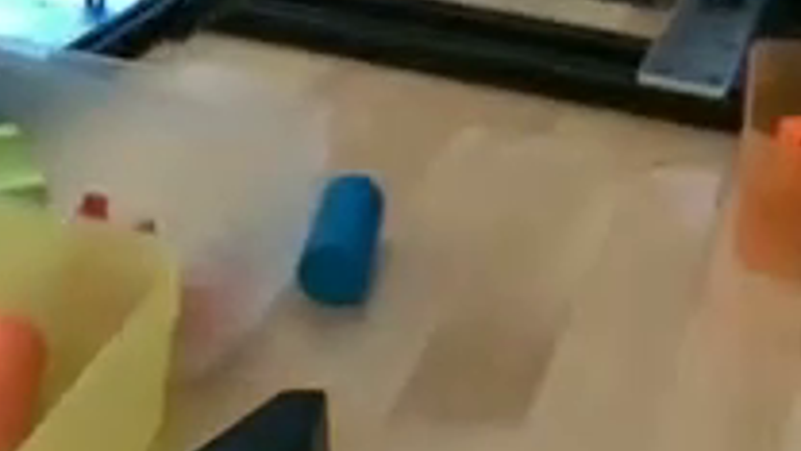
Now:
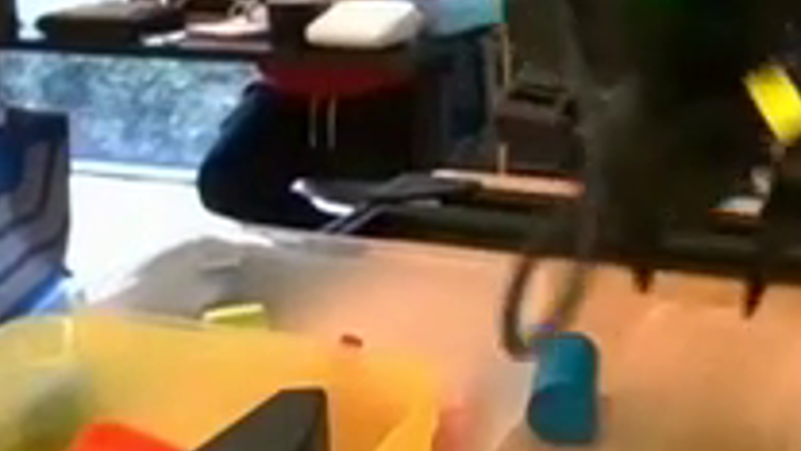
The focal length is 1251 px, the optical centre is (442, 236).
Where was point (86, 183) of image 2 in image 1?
out of view
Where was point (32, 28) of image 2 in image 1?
out of view
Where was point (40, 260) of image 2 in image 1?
out of view
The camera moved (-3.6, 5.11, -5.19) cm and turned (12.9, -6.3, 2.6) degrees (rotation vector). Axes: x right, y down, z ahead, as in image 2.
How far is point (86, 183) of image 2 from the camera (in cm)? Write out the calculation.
Match in image 1: out of view, so can't triangulate
Depth ≈ 387.1 cm
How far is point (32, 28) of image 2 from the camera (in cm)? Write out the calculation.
Match in image 1: out of view, so can't triangulate
Depth ≈ 241.8 cm
